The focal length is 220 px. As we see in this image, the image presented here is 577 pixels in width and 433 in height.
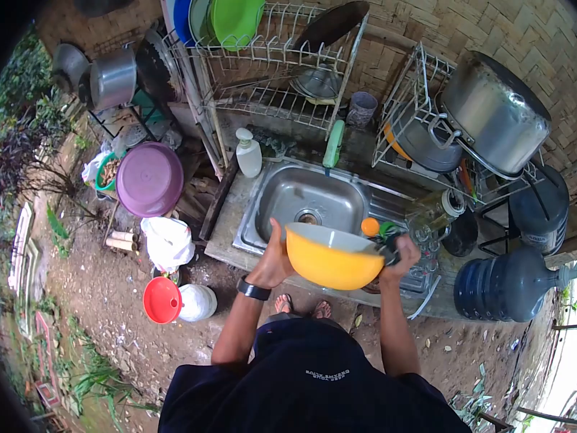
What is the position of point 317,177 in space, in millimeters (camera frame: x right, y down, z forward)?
(124, -166, 939)

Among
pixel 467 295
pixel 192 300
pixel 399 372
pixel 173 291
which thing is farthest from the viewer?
pixel 192 300

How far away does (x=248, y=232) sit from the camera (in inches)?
30.51

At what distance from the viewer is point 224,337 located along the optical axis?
1.199 feet

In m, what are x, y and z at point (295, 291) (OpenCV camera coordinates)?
(0.041, 0.477, 1.360)

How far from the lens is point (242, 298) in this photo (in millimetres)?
387

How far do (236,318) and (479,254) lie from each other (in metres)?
0.997

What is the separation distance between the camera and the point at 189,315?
1.163 metres

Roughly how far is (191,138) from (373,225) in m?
1.121

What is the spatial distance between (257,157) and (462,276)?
3.007 ft

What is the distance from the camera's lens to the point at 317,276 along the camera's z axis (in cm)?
36.6

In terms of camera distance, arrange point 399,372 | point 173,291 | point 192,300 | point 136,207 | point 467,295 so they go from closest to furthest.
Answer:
1. point 399,372
2. point 467,295
3. point 136,207
4. point 173,291
5. point 192,300

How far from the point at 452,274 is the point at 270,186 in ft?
2.727

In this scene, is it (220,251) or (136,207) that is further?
(136,207)

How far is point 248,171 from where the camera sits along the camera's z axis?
818 mm

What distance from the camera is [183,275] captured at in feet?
5.118

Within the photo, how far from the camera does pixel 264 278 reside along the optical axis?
0.398 meters

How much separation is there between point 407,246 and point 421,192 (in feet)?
2.010

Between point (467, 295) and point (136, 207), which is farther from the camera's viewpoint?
point (136, 207)

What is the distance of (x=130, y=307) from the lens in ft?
4.957

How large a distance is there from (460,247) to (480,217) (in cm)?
28.3

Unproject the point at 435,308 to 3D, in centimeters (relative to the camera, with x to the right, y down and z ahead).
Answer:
(55.8, 35.6, 66.2)

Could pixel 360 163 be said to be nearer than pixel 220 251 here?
No
